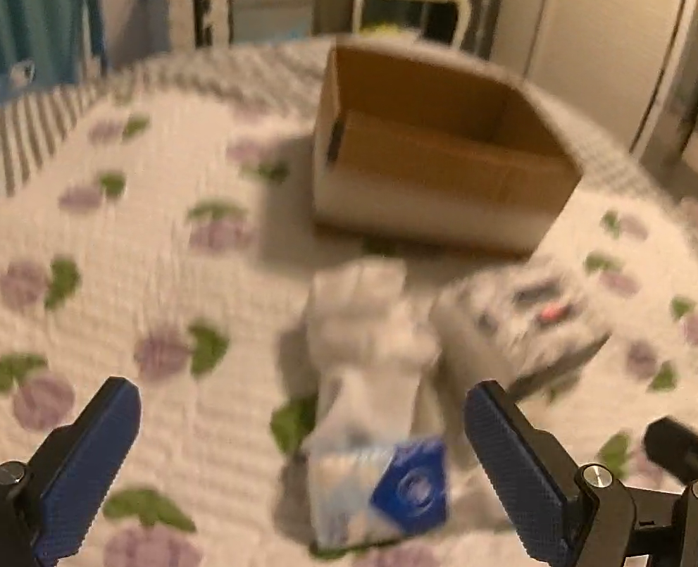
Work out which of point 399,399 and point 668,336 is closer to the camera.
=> Point 399,399.
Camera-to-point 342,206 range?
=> Roughly 0.332 metres.
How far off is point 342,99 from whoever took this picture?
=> Roughly 0.442 metres.
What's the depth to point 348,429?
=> Roughly 0.226 metres.
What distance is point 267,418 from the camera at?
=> Roughly 0.251 metres.
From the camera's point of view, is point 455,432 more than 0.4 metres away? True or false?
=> False.
